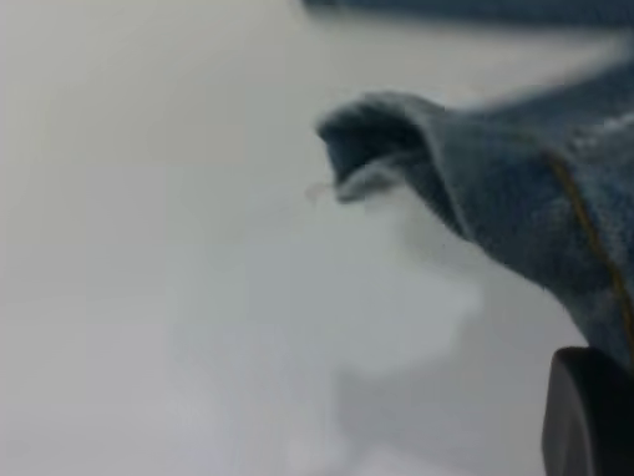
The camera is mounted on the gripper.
Find the distance between point (238, 263) and point (321, 280). Give it in centimetres. A rough figure will do. Return JSON.
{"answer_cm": 4}

Give me the depth of point (126, 290). Give it in centimetres. A rough figure will do. Return JSON.
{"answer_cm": 33}

Judge whether point (284, 233) lies more than 20 cm away from the camera. Return JSON.
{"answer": true}

